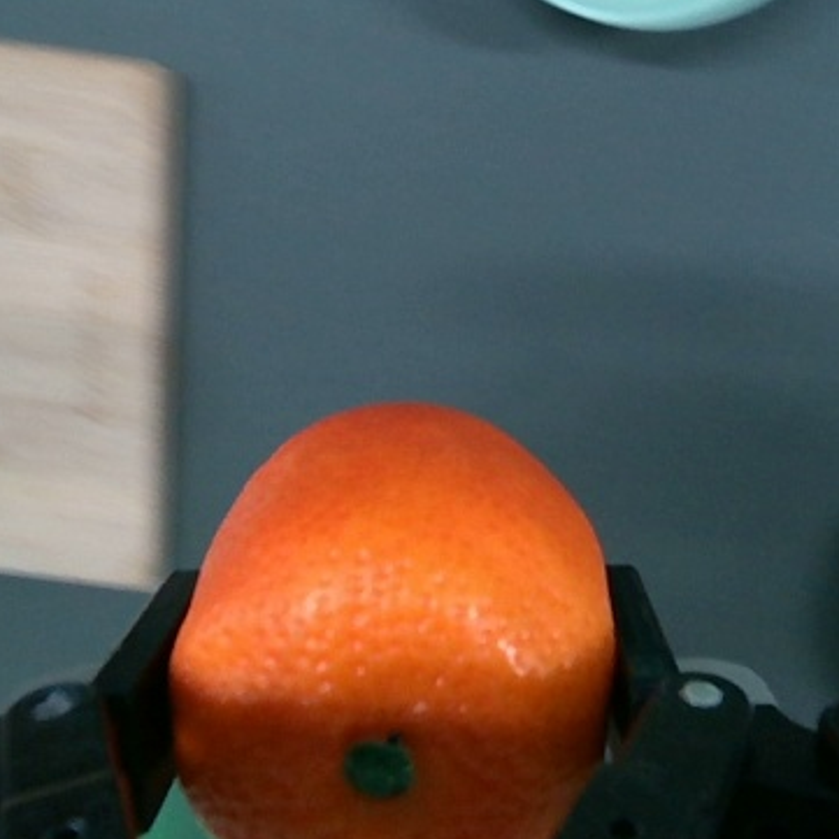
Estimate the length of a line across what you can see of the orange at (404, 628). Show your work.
Physical span ≈ 6.0 cm
Opposite edges: (182, 628), (612, 628)
Apparent span = 612 - 182 = 430 px
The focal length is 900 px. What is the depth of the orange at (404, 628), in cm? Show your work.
Depth = focal length × physical span / apparent span = 900 × 6.0 / 430 = 12.6 cm
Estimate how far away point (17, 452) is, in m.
0.392
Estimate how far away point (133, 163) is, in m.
0.350
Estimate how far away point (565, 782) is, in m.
0.122
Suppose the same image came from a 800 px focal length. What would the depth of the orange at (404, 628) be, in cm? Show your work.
Depth = focal length × physical span / apparent span = 800 × 6.0 / 430 = 11.2 cm
